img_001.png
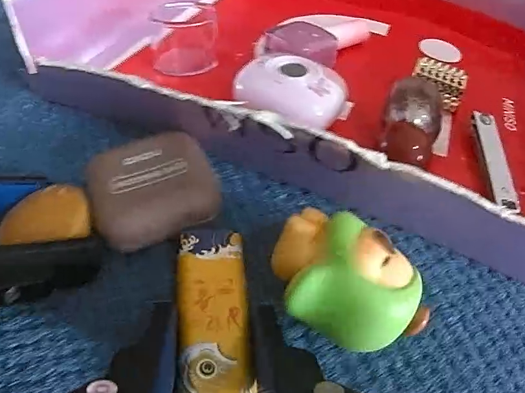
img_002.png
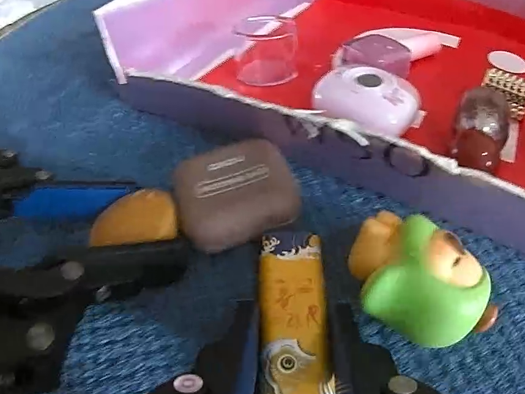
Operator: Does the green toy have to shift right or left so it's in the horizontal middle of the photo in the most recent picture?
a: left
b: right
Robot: a
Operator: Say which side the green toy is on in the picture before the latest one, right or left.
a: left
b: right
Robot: b
